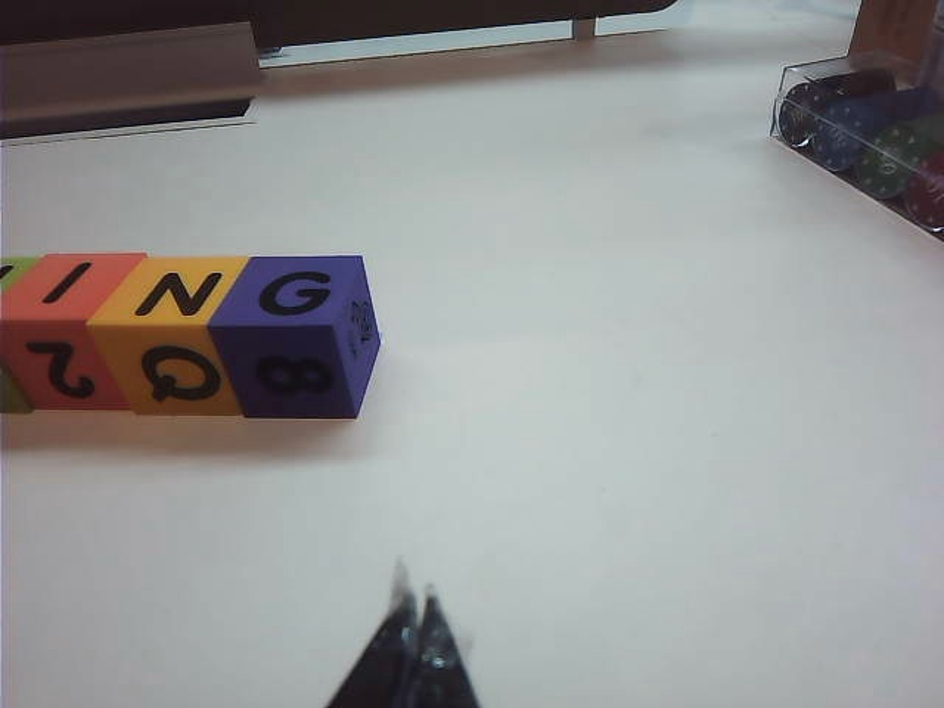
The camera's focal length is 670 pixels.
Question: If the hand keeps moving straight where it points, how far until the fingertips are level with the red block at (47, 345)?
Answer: Estimated 19.0 centimeters.

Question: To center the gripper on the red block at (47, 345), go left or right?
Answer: Left, I think.

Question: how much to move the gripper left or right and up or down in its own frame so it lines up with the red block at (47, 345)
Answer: Move 18.7 centimeters to the left and 7.2 centimeters down.

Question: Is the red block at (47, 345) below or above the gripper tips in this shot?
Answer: In the shot, the red block at (47, 345) is above the gripper tips.

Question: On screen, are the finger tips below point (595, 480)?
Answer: Yes.

